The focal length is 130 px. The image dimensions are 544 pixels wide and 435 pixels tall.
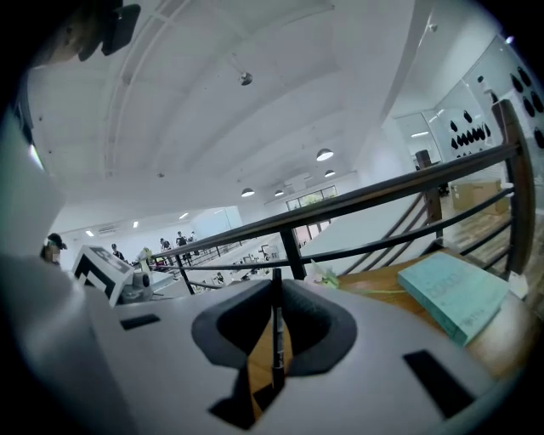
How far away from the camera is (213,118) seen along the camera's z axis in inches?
90.09

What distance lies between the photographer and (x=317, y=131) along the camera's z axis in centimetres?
363.7

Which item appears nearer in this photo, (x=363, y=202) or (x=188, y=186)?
(x=363, y=202)

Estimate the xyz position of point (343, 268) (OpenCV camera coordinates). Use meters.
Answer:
(1.013, 0.821, 1.745)

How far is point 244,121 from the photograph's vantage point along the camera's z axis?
2.68 meters

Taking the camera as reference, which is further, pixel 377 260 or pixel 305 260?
pixel 377 260

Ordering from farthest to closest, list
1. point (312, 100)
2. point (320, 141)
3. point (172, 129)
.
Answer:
point (320, 141)
point (312, 100)
point (172, 129)

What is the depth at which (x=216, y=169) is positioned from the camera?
4055 millimetres

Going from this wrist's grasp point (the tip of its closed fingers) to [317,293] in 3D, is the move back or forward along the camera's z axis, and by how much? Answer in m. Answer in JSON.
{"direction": "back", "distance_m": 0.032}

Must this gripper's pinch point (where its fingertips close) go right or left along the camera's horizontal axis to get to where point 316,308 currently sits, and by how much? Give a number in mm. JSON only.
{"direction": "right", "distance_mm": 30}

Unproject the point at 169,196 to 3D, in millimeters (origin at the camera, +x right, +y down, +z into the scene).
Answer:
(-3170, -551, 3067)

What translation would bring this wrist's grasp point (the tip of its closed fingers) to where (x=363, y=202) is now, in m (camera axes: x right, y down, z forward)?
(0.318, -0.100, 0.306)

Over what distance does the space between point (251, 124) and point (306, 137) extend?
6.321 ft

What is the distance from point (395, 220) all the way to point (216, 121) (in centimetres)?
393.6

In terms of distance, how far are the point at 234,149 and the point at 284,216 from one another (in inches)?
150.79

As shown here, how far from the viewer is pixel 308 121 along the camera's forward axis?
3.23m

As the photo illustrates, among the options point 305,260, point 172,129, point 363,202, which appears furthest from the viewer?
point 172,129

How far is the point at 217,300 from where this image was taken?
0.206 feet

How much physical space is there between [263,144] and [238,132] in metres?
0.96

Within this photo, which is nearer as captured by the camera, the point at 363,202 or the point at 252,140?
the point at 363,202

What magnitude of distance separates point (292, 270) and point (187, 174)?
170.14 inches

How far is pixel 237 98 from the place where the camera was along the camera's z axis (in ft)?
6.71

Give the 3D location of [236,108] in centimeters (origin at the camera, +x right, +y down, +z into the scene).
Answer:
(-90.9, -238.0, 226.8)

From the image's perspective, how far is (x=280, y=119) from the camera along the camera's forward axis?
2.95 metres

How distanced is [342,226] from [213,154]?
3.83 meters

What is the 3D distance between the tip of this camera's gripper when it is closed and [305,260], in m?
0.50

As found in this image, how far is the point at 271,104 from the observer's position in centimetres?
243.1
